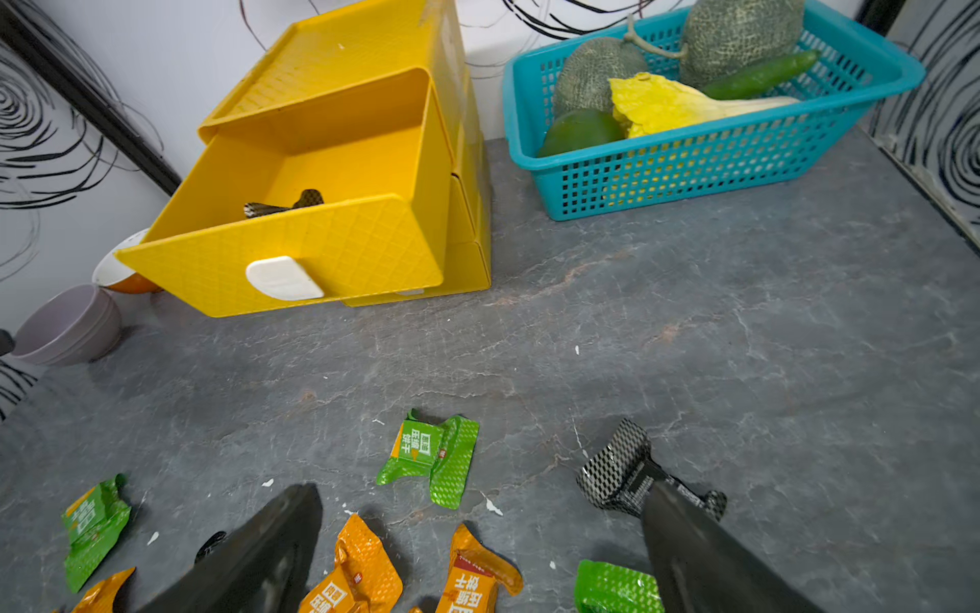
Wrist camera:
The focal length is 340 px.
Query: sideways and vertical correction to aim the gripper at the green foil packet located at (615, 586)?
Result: Right by 8.4 cm, then down by 15.6 cm
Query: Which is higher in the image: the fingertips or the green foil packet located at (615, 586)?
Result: The fingertips
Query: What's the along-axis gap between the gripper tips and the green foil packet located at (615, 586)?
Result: 5.7 cm
